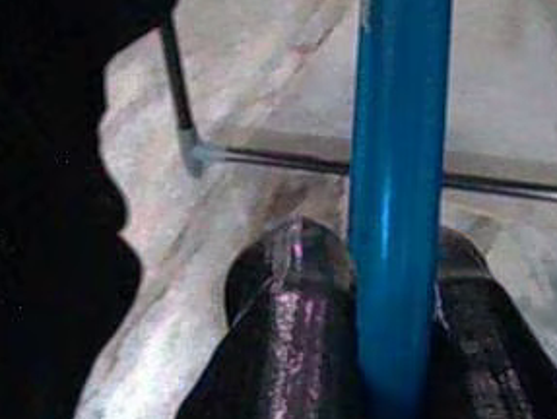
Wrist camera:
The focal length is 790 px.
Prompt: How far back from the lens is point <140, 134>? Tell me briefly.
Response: 89 centimetres, roughly.

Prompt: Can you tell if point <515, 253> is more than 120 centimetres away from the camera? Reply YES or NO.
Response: NO

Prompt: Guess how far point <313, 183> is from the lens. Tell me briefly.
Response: 84 centimetres, roughly.

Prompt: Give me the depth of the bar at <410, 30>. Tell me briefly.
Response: The camera is 7 centimetres from the bar at <410, 30>.

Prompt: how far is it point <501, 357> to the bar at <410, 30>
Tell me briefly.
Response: About 3 centimetres.

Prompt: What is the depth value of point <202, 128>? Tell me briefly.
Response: The camera is 88 centimetres from point <202, 128>.

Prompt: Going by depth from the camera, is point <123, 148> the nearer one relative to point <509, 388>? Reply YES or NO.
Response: NO

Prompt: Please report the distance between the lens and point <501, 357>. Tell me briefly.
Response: 7 centimetres or so.

